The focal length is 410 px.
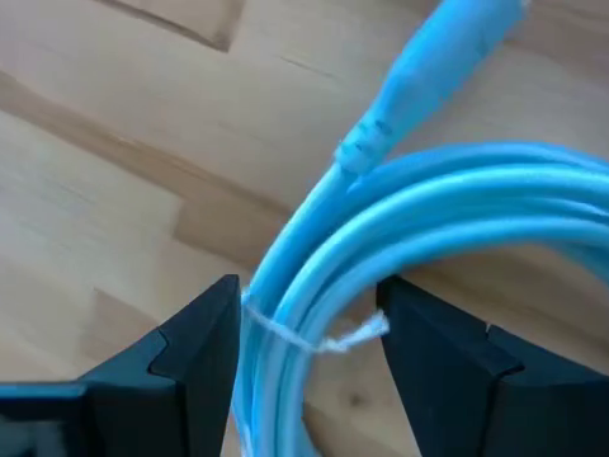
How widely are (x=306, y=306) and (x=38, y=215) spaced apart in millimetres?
104

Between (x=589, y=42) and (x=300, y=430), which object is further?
(x=300, y=430)

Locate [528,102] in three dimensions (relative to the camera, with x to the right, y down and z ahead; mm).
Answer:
(51, -29, 97)

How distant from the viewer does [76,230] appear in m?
0.137

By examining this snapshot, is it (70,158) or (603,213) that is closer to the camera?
(603,213)

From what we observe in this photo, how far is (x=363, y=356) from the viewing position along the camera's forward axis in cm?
12.1

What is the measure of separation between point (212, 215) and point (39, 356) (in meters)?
0.099

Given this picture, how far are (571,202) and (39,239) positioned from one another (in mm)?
162

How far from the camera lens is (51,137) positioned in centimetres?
13.1

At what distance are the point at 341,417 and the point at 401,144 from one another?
0.083m

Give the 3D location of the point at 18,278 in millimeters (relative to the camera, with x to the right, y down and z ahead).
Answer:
(-109, 19, 149)

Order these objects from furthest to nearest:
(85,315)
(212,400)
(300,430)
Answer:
1. (85,315)
2. (300,430)
3. (212,400)

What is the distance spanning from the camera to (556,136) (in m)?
0.098

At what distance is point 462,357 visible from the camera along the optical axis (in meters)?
0.068

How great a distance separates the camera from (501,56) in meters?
0.097

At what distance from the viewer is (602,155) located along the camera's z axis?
96 mm

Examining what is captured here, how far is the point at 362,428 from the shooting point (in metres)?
0.127

